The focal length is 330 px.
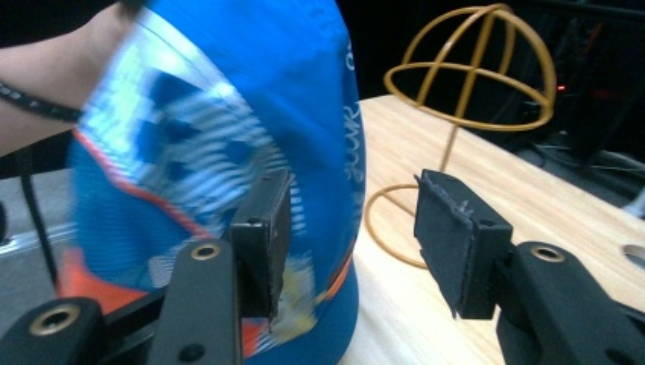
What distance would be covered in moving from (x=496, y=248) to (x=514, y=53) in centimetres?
159.4

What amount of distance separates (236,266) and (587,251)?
0.488m

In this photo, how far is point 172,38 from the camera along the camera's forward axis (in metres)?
0.117

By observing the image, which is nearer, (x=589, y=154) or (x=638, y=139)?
(x=589, y=154)

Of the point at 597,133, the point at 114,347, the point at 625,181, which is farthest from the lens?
the point at 625,181

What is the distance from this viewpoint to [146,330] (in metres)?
0.065

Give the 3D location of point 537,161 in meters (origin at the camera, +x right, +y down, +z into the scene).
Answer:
(1.160, -0.115, 1.755)

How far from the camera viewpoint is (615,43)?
148.5 cm

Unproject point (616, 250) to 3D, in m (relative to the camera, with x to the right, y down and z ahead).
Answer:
(0.370, 0.084, 0.410)

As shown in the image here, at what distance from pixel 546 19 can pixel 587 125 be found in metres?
0.665

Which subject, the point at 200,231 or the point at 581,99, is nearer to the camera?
the point at 200,231

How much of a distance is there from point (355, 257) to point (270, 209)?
0.315 m

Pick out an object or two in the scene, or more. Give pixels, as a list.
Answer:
- cap [230,137]

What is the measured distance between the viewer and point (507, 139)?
67.35 inches

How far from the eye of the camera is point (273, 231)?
0.247 ft

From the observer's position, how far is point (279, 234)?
0.082 metres

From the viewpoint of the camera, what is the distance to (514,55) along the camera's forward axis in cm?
136.0

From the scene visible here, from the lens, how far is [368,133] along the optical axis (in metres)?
0.635
